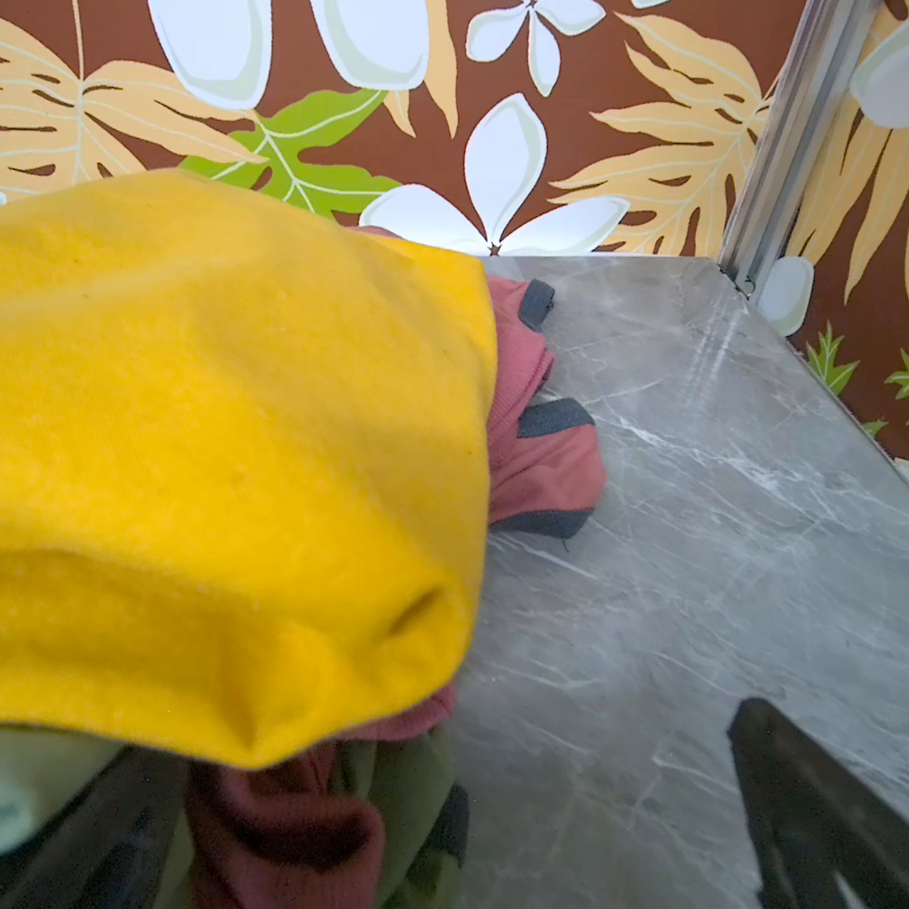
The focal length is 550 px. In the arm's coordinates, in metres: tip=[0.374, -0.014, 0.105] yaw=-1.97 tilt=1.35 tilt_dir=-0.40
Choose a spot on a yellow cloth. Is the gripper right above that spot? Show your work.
Yellow cloth: at (109, 420)
Going straight down, the gripper lands at: (441, 876)
Error right in the image ≈ -0.062 m
Error up in the image ≈ 0.034 m
Image right, in the arm's axes = (cos(yaw), sin(yaw)) = (cos(-1.97), sin(-1.97)) = (-0.389, -0.921)
Image up, in the arm's axes = (-sin(yaw), cos(yaw)) = (0.921, -0.389)
Move = error right × image right + error up × image up = -0.062 × (-0.389, -0.921) + 0.034 × (0.921, -0.389) = (0.055, 0.044) m
New position = tip + move = (0.374, -0.014) + (0.055, 0.044) = (0.429, 0.030) m
Length of the move = √(0.055² + 0.044²) = 0.070 m
Lined up (within 0.02 m)? 0.070 ≥ 0.02, so no
